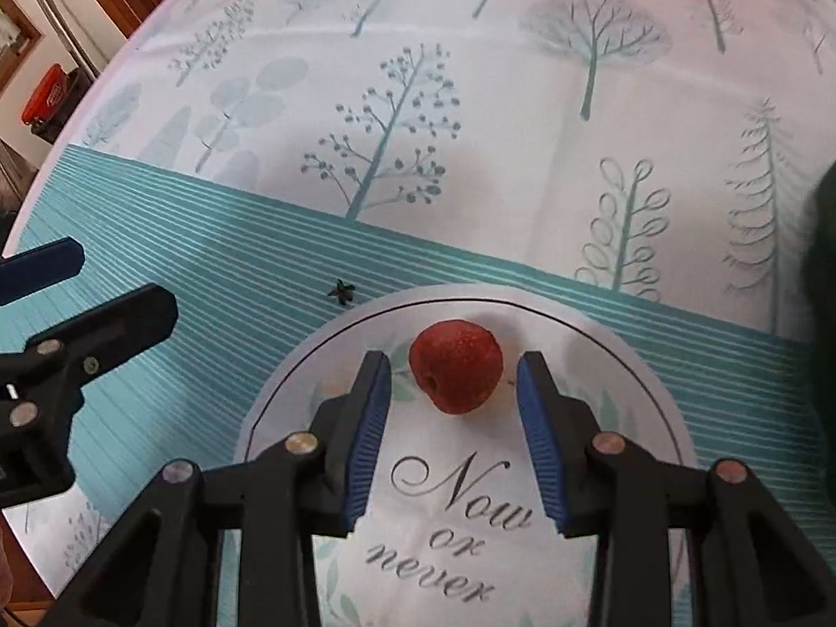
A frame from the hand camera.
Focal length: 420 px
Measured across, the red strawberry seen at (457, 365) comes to three centimetres.
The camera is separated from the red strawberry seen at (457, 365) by fourteen centimetres.
